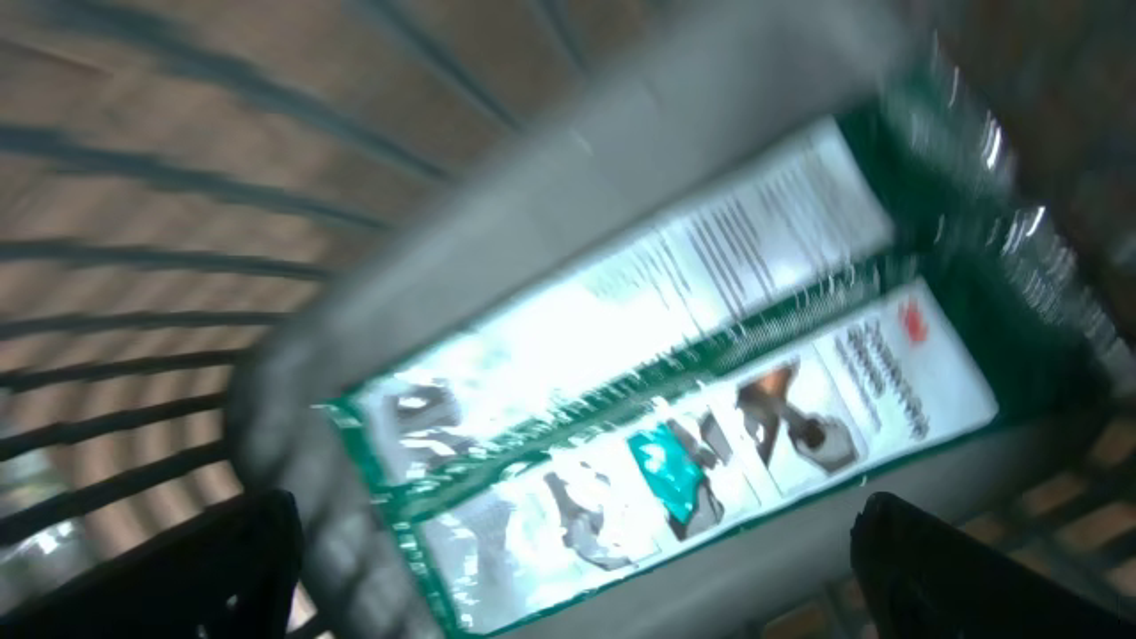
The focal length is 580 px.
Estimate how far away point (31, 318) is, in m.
0.172
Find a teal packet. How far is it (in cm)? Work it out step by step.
Location: (842, 316)
Edge pixels: (408, 563), (1045, 212)
Apparent size = √((1045 − 408)² + (563 − 212)²) = 727 px
Actual size ≈ 31.0 cm
Distance = focal length × actual size / apparent size = 580 × 31.0 / 727 = 24.7 cm
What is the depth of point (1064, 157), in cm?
19.8
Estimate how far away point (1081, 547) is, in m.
0.190
